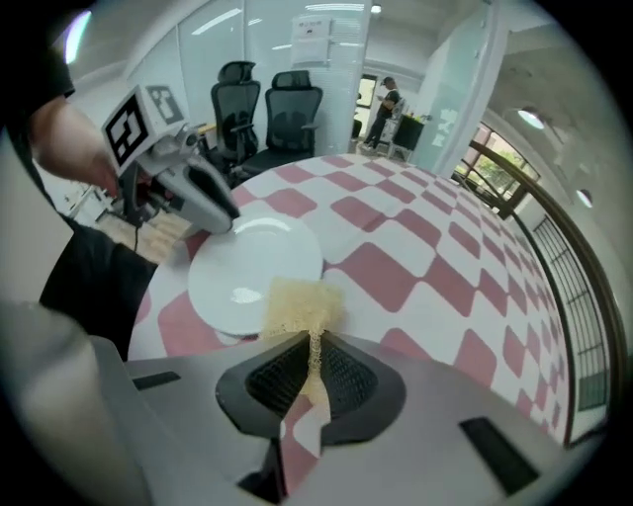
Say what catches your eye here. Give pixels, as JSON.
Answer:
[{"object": "person", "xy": [387, 102]}]

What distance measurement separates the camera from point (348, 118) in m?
1.049

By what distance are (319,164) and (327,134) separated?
1308 millimetres

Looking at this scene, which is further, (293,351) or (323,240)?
(323,240)

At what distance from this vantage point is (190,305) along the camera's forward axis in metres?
0.130

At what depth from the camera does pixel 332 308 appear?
0.109m

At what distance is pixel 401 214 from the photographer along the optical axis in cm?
23.9

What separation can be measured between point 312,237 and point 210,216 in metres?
0.123

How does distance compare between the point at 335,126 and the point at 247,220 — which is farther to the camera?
the point at 335,126

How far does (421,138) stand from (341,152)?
1.374 meters

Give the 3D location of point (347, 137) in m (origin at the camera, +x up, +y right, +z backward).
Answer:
(1.133, 0.292, -1.197)

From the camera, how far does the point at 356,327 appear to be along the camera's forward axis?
0.432 ft

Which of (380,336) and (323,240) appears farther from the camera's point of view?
(323,240)

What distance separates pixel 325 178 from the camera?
0.295 metres

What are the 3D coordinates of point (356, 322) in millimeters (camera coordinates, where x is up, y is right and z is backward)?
(-65, 38, -134)

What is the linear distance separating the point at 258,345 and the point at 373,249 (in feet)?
0.547

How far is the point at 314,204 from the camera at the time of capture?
9.38 inches

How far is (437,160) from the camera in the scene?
107.3cm
